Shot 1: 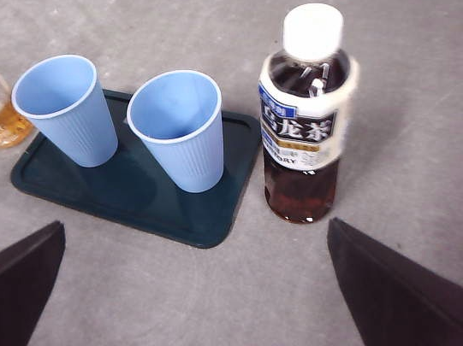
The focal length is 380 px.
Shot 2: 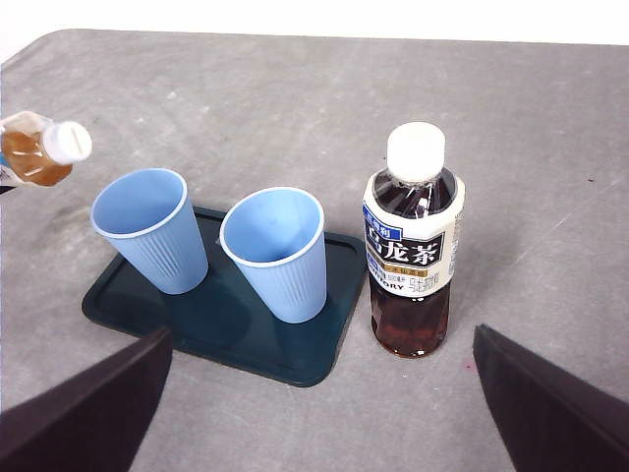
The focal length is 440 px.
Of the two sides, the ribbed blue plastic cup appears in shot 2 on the left.
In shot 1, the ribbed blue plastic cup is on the left.
